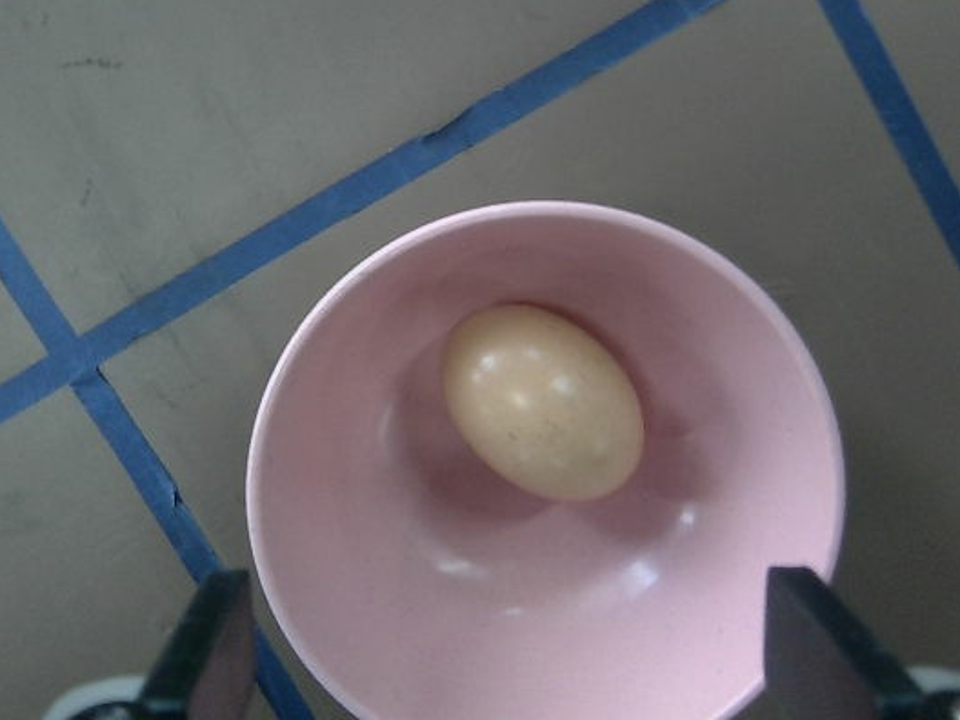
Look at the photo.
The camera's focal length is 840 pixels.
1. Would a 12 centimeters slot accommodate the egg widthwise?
Yes.
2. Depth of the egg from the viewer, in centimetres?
21.3
